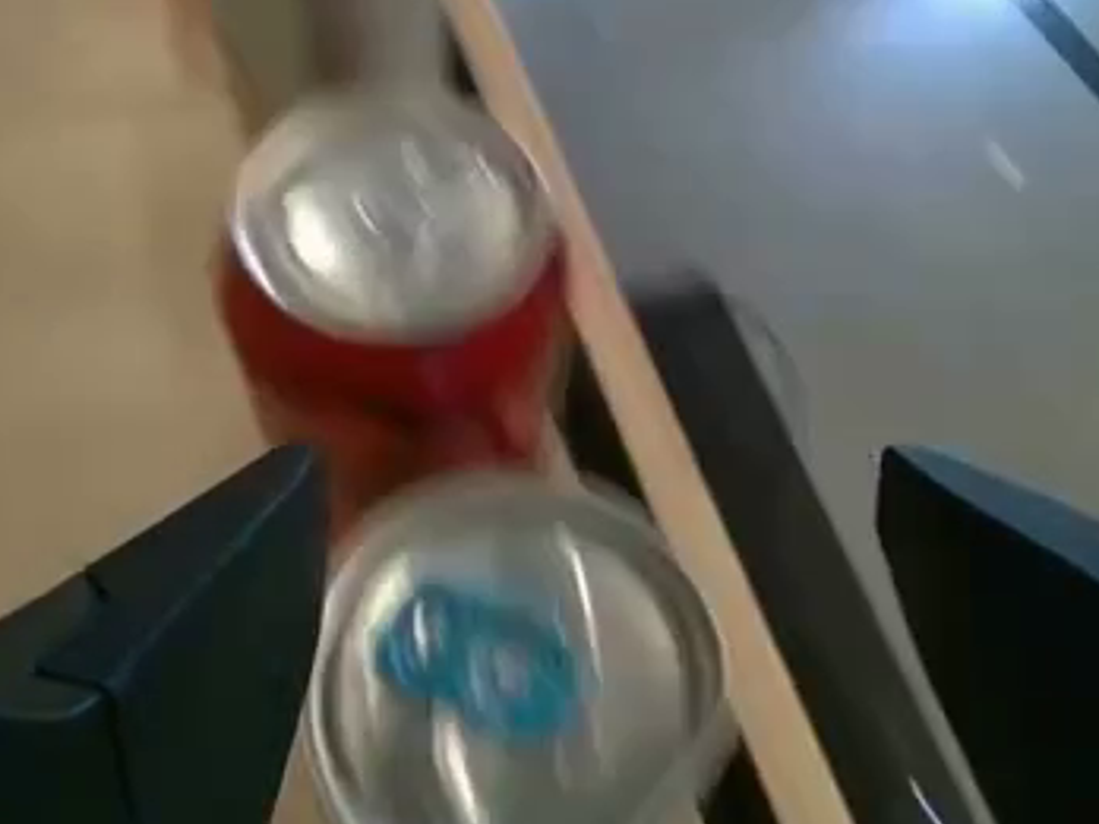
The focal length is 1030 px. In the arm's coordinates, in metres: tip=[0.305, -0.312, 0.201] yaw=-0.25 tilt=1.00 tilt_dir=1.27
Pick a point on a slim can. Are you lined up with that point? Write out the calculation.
Slim can: pixel (519, 721)
Spot straight below the gripper: (595, 589)
Offset right in the picture ≈ -0.009 m
Offset up in the picture ≈ -0.017 m
Picture right, in the arm's axes = (cos(yaw), sin(yaw)) = (cos(-0.25), sin(-0.25)) = (0.969, -0.247)
Picture up, in the arm's axes = (-sin(yaw), cos(yaw)) = (0.247, 0.969)
Move = offset right × picture right + offset up × picture up = -0.009 × (0.969, -0.247) + (-0.017) × (0.247, 0.969) = (-0.013, -0.014) m
Goal = tip + move = (0.305, -0.312) + (-0.013, -0.014) = (0.292, -0.326) m
Distance to move = √((-0.013)² + (-0.014)²) = 0.019 m
Lined up (within 0.02 m)? 0.019 < 0.02, so yes
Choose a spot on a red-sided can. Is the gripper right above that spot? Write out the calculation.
Red-sided can: pixel (393, 273)
Spot straight below the gripper: (595, 589)
Offset right in the picture ≈ -0.030 m
Offset up in the picture ≈ 0.057 m
Picture right, in the arm's axes = (cos(yaw), sin(yaw)) = (cos(-0.25), sin(-0.25)) = (0.969, -0.247)
Picture up, in the arm's axes = (-sin(yaw), cos(yaw)) = (0.247, 0.969)
Move = offset right × picture right + offset up × picture up = -0.030 × (0.969, -0.247) + 0.057 × (0.247, 0.969) = (-0.015, 0.063) m
Goal = tip + move = (0.305, -0.312) + (-0.015, 0.063) = (0.290, -0.249) m
Distance to move = √((-0.015)² + 0.063²) = 0.065 m
Lined up (within 0.02 m)? 0.065 ≥ 0.02, so no
